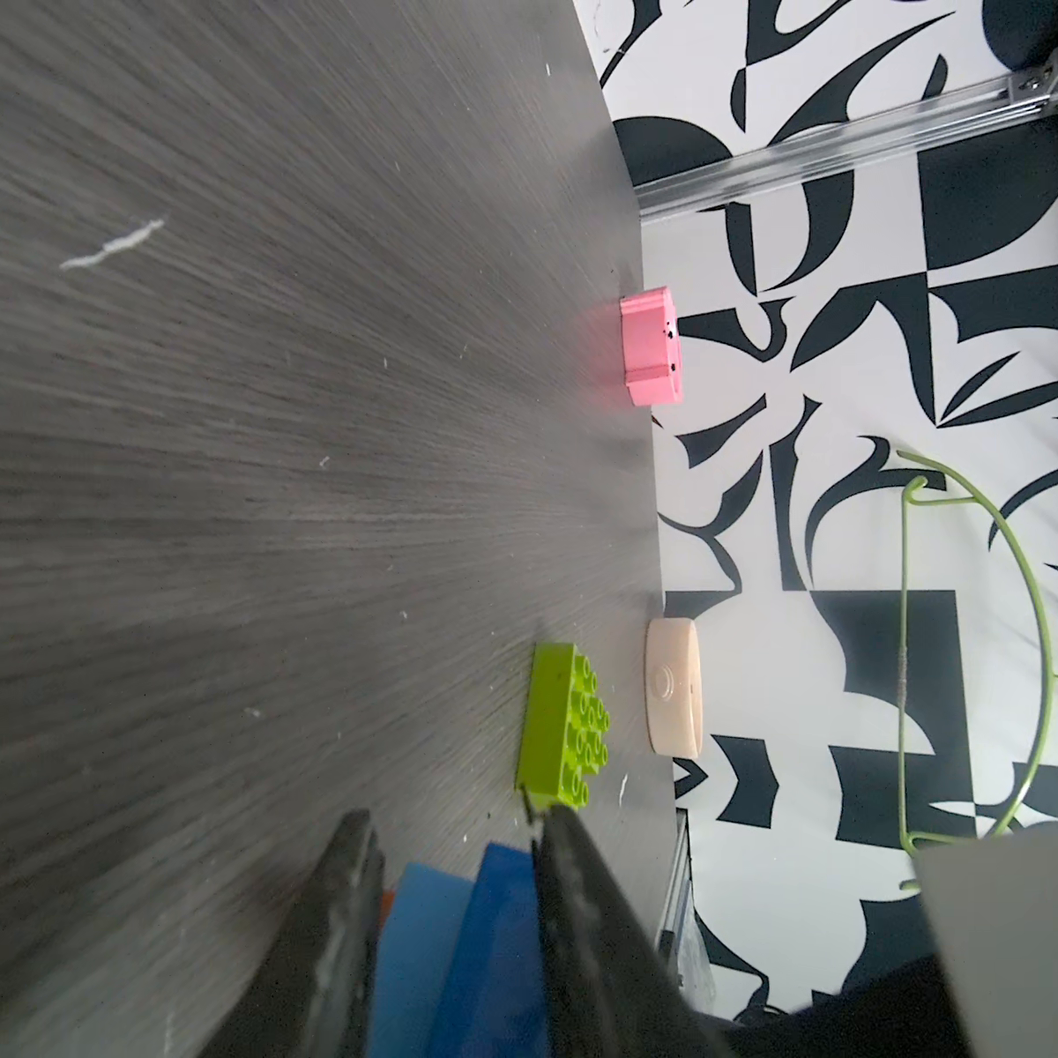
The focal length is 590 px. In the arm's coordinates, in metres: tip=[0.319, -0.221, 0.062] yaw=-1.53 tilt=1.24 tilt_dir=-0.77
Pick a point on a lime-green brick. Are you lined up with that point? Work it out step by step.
Lime-green brick: at (564, 751)
Going straight down, the gripper lands at: (448, 843)
Gap right in the image ≈ 0.163 m
Gap up in the image ≈ -0.008 m, after correcting for the viewing angle (in raw pixels, the point is above the landing spot)
Image right, in the arm's axes = (cos(yaw), sin(yaw)) = (cos(-1.53), sin(-1.53)) = (0.041, -0.999)
Image up, in the arm's axes = (-sin(yaw), cos(yaw)) = (0.999, 0.041)
Move = gap right · image right + gap up · image up = 0.163 · (0.041, -0.999) + (-0.008) · (0.999, 0.041) = (-0.001, -0.163) m
New position = tip + move = (0.319, -0.221) + (-0.001, -0.163) = (0.318, -0.384) m
Length of the move = √((-0.001)² + (-0.163)²) = 0.163 m
Lined up (within 0.02 m)? 0.163 ≥ 0.02, so no
